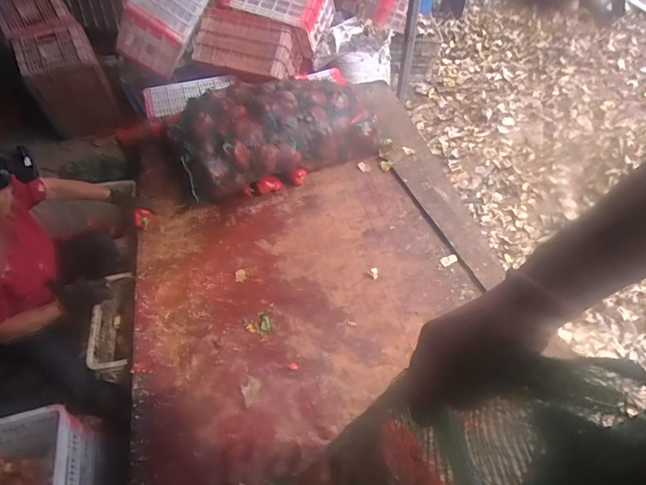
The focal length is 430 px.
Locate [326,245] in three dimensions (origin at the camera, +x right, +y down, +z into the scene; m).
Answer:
(0.011, 0.008, 1.240)

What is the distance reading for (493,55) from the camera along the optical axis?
1.438 meters

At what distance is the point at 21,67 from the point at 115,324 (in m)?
0.619

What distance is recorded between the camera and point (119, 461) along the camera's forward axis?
1.043 m

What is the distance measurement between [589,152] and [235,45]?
3.771ft

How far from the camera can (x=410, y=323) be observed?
1.129m

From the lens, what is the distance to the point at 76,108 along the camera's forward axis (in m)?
1.072

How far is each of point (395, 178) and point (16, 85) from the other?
3.221ft

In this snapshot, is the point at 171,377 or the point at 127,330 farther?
the point at 127,330

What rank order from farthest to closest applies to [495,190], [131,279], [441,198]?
[495,190]
[441,198]
[131,279]

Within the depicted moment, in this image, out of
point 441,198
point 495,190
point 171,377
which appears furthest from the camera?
point 495,190

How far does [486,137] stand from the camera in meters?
1.480

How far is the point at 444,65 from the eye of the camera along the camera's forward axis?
4.853 ft

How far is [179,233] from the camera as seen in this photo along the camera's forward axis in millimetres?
1135

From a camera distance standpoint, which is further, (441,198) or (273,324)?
(441,198)

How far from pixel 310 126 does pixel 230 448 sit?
819 millimetres

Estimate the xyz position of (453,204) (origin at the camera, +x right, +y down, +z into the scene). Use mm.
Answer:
(379, -110, 1230)

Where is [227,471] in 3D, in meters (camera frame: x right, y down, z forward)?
(-0.203, 0.484, 0.903)

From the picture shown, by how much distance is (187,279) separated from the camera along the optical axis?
3.616 feet

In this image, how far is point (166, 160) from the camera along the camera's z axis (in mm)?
1130

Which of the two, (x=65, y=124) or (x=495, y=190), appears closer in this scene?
(x=65, y=124)

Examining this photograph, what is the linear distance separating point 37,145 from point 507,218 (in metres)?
1.428

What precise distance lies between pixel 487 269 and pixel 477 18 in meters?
0.826
